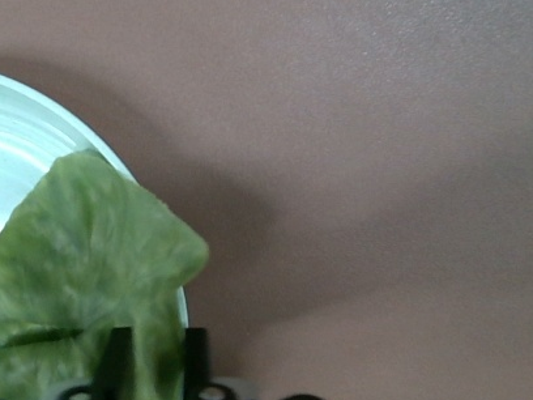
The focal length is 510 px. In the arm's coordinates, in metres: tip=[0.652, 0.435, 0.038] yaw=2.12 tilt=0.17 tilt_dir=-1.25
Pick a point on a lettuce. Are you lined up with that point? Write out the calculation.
Lettuce: pixel (90, 258)
Spot straight below the gripper: (157, 353)
Gap right in the picture ≈ -0.019 m
Gap up in the picture ≈ 0.032 m
Picture right, in the arm's axes = (cos(yaw), sin(yaw)) = (cos(2.12), sin(2.12)) = (-0.522, 0.853)
Picture up, in the arm's axes = (-sin(yaw), cos(yaw)) = (-0.853, -0.522)
Move = gap right * picture right + gap up * picture up = -0.019 * (-0.522, 0.853) + 0.032 * (-0.853, -0.522) = (-0.017, -0.033) m
Goal = tip + move = (0.652, 0.435) + (-0.017, -0.033) = (0.635, 0.402) m
Distance to move = sqrt((-0.017)^2 + (-0.033)^2) = 0.037 m
Lined up (within 0.02 m)? 0.037 >= 0.02, so no
